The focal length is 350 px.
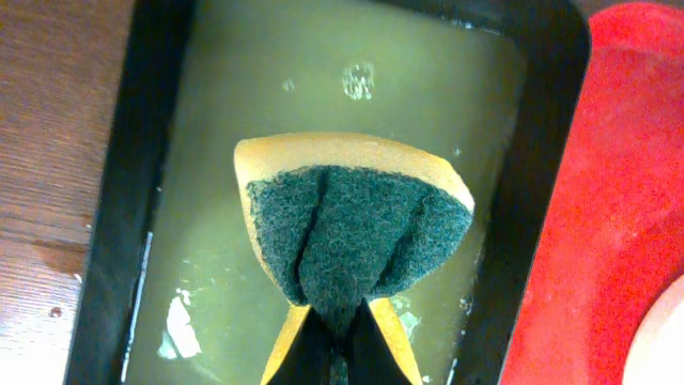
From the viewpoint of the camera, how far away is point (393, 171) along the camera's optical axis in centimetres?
7.7

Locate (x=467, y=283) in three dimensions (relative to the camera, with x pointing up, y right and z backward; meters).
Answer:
(-0.049, 0.068, -0.189)

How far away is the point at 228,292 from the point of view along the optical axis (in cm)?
18.5

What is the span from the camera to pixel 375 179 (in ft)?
0.243

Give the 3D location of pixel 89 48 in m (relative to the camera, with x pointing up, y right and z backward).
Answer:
(0.075, -0.133, -0.179)

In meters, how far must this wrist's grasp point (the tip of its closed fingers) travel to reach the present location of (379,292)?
0.016

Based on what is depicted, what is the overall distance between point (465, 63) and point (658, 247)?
0.151 meters

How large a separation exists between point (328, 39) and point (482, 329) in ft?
0.552

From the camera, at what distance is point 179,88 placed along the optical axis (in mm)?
176

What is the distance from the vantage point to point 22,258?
0.184m

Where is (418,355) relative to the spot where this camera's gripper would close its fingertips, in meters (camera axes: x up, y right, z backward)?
(-0.056, 0.042, -0.096)

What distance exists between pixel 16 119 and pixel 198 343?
152 mm

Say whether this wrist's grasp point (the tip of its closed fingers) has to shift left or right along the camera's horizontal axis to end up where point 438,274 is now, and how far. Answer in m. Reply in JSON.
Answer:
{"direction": "right", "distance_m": 0.053}

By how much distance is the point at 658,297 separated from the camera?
0.641 ft

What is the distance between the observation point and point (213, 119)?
17.9 cm

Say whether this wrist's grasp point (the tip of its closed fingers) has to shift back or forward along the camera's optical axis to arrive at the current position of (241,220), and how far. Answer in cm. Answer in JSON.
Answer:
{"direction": "forward", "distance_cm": 8.8}

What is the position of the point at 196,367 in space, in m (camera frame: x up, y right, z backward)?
(-0.095, -0.080, -0.188)

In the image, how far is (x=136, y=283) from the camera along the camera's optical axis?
180 mm

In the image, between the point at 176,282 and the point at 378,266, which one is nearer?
the point at 378,266

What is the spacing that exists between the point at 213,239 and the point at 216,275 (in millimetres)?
20

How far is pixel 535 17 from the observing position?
6.21 inches

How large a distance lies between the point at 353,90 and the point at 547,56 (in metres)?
0.096

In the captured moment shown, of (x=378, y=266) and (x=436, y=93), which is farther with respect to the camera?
(x=436, y=93)

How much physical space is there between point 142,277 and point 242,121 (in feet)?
0.321

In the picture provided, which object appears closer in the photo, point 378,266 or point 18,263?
point 378,266
